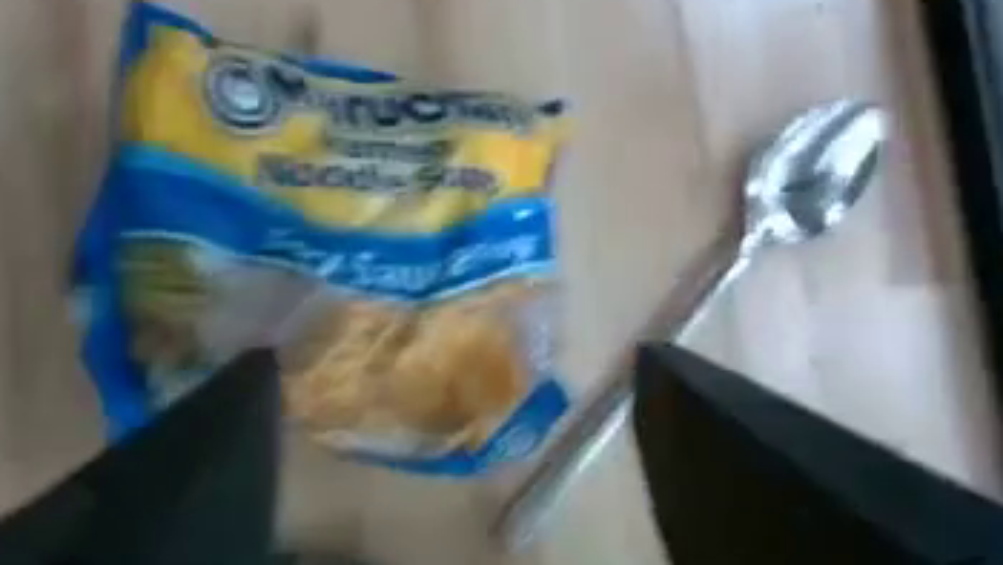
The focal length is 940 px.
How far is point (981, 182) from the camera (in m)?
0.373
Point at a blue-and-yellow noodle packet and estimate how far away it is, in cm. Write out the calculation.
Pixel: (325, 259)
Endpoints: (91, 213), (554, 271)
Size in the image = √((554 - 91)² + (271 - 213)²) = 467 px
Actual size ≈ 11.8 cm
Depth = focal length × actual size / size in the image = 940 × 11.8 / 467 = 23.8 cm
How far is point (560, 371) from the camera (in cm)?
28.5
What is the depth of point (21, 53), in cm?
23.2
